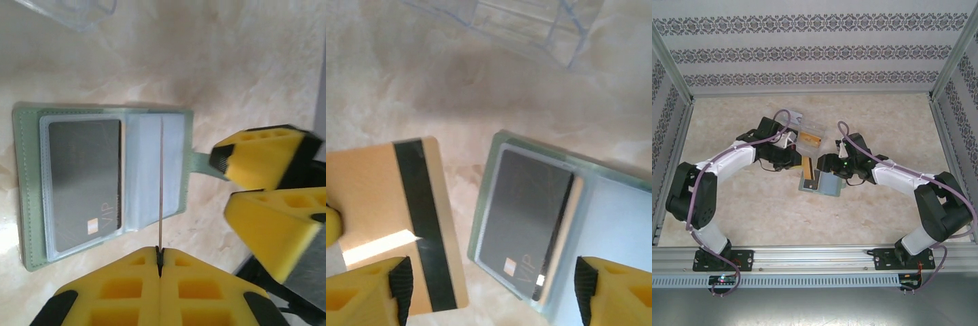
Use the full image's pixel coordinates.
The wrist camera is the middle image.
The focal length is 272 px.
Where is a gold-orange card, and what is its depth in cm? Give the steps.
Pixel: (368, 206)
Edge pixels: (339, 241), (452, 218)
Size in the image = sqrt((452 - 339)^2 + (241 - 218)^2) = 115 px
Physical size ≈ 5.4 cm
Depth = focal length * physical size / size in the image = 272 * 5.4 / 115 = 12.8 cm
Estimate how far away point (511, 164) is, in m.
0.183
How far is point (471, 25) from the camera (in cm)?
21.1
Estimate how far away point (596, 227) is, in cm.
14.5
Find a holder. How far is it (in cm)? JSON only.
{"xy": [630, 227], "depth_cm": 13.4}
